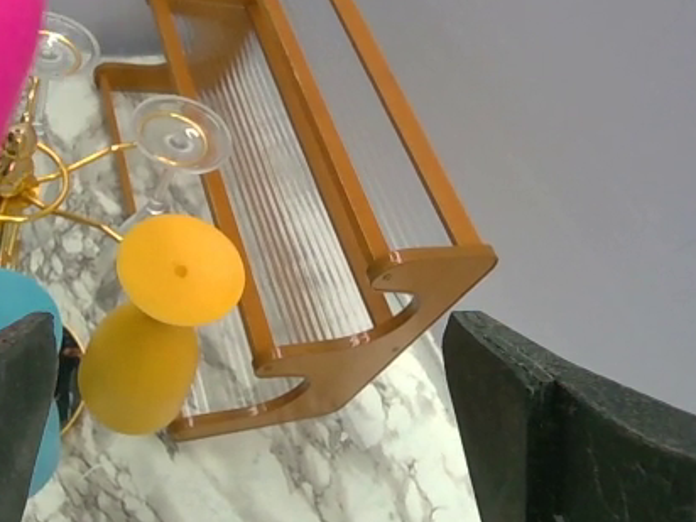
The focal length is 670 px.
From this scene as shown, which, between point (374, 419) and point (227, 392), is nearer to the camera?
point (227, 392)

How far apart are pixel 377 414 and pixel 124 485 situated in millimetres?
285

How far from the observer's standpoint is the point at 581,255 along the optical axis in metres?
0.67

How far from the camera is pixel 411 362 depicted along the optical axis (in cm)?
81.2

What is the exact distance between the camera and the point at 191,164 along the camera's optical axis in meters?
0.43

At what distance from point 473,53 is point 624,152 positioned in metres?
0.20

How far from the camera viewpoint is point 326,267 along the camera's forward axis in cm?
82.7

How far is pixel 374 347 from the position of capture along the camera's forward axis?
0.58m

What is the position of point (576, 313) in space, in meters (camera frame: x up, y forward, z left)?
(-0.052, 0.691, -0.227)

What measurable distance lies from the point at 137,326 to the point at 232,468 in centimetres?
27.4

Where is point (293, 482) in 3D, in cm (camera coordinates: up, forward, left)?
(-21.8, 66.1, 5.5)

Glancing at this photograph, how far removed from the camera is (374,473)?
70.6cm

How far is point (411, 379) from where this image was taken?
79.6 centimetres

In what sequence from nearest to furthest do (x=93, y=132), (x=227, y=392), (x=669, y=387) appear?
(x=669, y=387) → (x=227, y=392) → (x=93, y=132)

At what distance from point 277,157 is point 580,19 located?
0.42 m

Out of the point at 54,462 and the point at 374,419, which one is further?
the point at 374,419

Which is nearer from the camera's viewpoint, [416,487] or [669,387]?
[669,387]

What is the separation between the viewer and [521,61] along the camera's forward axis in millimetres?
682

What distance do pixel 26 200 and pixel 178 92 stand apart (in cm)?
32.2

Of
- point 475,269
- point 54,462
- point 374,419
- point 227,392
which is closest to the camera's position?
point 54,462

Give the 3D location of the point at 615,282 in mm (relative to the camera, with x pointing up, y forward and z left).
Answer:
(-20, 650, -249)

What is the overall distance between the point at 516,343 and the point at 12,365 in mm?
92

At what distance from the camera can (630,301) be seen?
64.3 centimetres
